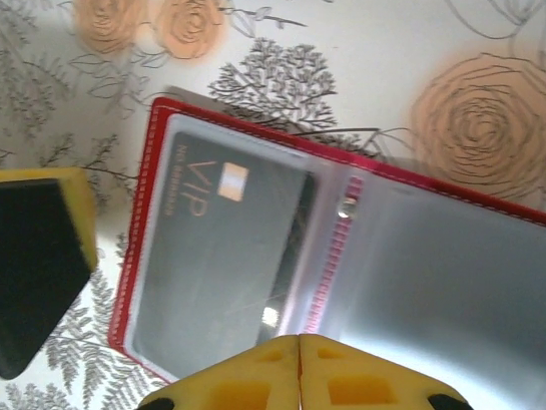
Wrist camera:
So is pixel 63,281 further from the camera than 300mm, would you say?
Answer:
nope
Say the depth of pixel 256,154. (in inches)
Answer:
I'd say 5.1in.
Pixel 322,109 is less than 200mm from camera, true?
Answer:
yep
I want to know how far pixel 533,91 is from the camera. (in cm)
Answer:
Maybe 9.6cm.
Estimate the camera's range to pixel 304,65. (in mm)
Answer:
I'd say 123mm.
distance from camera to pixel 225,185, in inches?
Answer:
5.3in or so.
